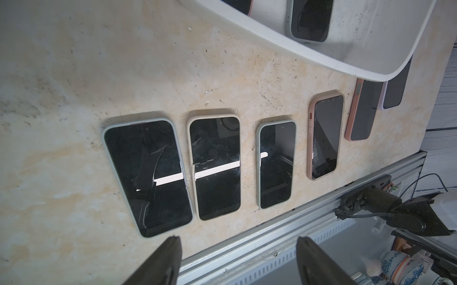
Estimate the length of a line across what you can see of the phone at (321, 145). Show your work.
Actual size ~ 15.7 cm
Edge pixels: (319, 177), (327, 91)
Size in the image = sqrt((327 - 319)**2 + (177 - 91)**2) = 86 px
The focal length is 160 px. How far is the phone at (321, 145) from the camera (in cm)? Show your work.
Distance = focal length * actual size / size in the image = 160 * 15.7 / 86 = 29.2 cm
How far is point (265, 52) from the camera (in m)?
0.217
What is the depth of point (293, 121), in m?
0.255
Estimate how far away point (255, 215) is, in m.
0.300
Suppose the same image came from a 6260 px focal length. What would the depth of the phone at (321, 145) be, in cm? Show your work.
Distance = focal length * actual size / size in the image = 6260 * 15.7 / 86 = 1142.8 cm
